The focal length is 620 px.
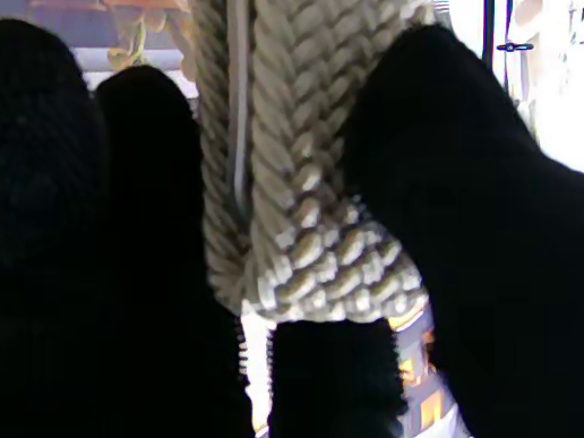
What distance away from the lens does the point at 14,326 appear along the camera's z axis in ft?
0.25

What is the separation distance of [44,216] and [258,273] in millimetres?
35

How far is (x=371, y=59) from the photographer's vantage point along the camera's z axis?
98 millimetres

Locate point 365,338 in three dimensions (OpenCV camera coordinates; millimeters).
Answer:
(13, 23, 123)

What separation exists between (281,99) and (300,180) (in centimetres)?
1.2

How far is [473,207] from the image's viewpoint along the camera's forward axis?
75 mm

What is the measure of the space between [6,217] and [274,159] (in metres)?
0.04

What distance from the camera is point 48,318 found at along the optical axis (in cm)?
7.8

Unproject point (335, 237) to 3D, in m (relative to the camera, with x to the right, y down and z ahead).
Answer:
(0.006, 0.003, 0.100)

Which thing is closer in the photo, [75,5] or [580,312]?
[580,312]

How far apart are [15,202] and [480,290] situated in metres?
0.06

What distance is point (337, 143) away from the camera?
0.10 meters

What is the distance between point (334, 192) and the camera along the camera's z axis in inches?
3.90

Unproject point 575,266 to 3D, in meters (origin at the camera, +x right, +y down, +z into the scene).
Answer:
(0.027, 0.005, 0.067)

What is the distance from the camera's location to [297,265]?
0.10 m

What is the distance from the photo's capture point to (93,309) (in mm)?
80

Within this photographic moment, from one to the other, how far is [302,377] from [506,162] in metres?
0.06

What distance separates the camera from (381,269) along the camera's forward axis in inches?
4.02

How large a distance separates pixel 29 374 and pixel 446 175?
5.8 centimetres
